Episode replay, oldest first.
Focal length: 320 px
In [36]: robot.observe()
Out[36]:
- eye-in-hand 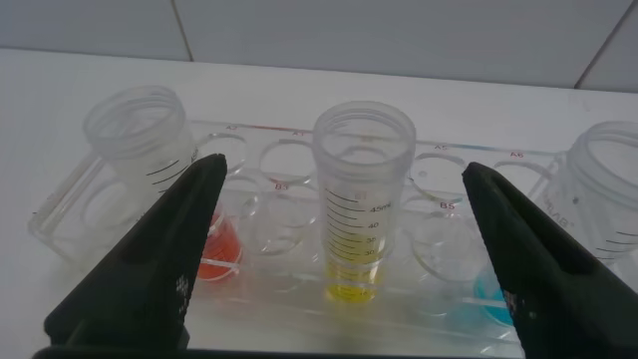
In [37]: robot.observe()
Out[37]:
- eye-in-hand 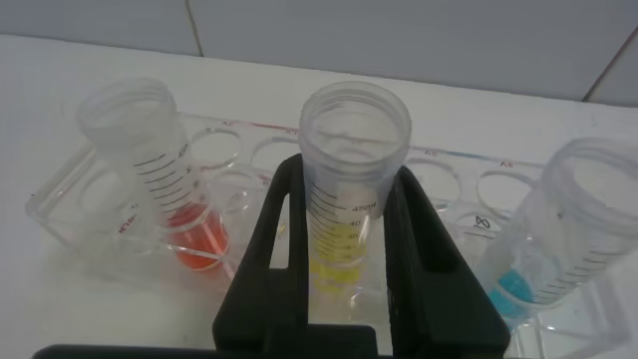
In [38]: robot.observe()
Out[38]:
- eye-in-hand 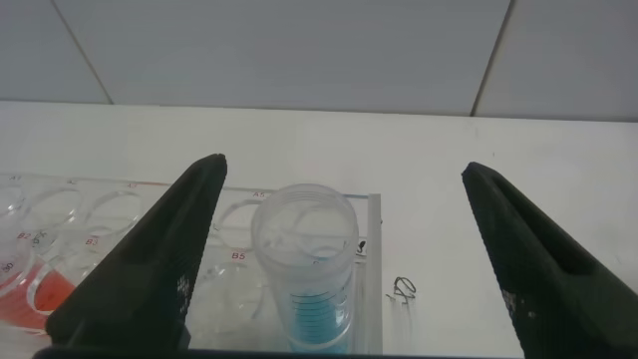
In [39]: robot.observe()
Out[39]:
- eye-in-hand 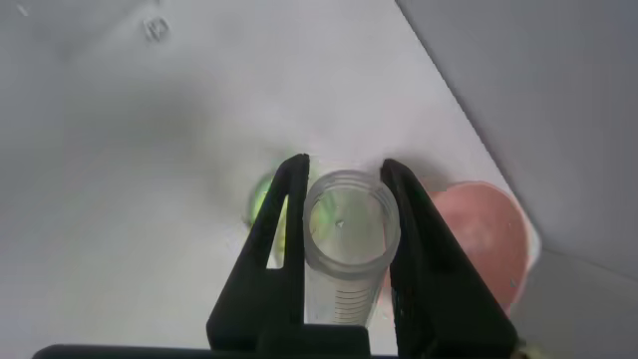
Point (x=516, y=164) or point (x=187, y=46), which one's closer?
When point (x=187, y=46) and point (x=516, y=164) are compared by distance to the camera, the closer is point (x=187, y=46).
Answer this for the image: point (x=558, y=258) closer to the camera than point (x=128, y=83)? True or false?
false
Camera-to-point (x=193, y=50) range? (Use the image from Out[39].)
The z-distance from the camera to point (x=193, y=50) is 10.0 inches.
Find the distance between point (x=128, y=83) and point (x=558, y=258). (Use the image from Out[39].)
Between point (x=128, y=83) and point (x=558, y=258), the distance is 20.8 inches.
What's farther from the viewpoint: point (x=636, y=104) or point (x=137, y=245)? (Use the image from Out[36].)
Comparing how far point (x=636, y=104) and point (x=137, y=245) are from the camera, the farther is point (x=636, y=104).
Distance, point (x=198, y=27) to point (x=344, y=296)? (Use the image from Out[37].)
Straight-line distance, point (x=198, y=27) to point (x=344, y=296): 12.3 inches.
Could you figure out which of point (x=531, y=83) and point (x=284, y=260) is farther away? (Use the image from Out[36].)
Given point (x=531, y=83) and point (x=284, y=260), the farther one from the lens is point (x=531, y=83).
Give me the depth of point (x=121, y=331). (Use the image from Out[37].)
Looking through the camera, point (x=121, y=331) is about 7.0 inches away.
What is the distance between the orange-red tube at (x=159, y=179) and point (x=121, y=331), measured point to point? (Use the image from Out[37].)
The straight-line distance between the orange-red tube at (x=159, y=179) and point (x=121, y=331) is 4.4 inches.
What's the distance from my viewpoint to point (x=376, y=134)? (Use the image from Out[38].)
Looking through the camera, point (x=376, y=134) is about 12.4 inches away.
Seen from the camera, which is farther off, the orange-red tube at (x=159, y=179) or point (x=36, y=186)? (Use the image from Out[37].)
Comparing how far the orange-red tube at (x=159, y=179) and point (x=36, y=186) are from the camera, the farther is point (x=36, y=186).
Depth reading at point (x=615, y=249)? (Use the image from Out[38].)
Point (x=615, y=249) is at a depth of 8.5 inches.
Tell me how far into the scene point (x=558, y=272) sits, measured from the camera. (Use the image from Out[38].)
The distance from the camera to point (x=558, y=272) is 2.9 inches.
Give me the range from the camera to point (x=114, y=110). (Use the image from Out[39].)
The estimated depth of point (x=114, y=110) from the camera is 9.5 inches.
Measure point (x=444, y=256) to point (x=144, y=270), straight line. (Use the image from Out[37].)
Going straight from point (x=444, y=256) to point (x=144, y=270) covers 7.3 inches.
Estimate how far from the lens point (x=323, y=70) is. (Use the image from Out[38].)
Seen from the camera, point (x=323, y=70) lies at a depth of 12.2 inches.
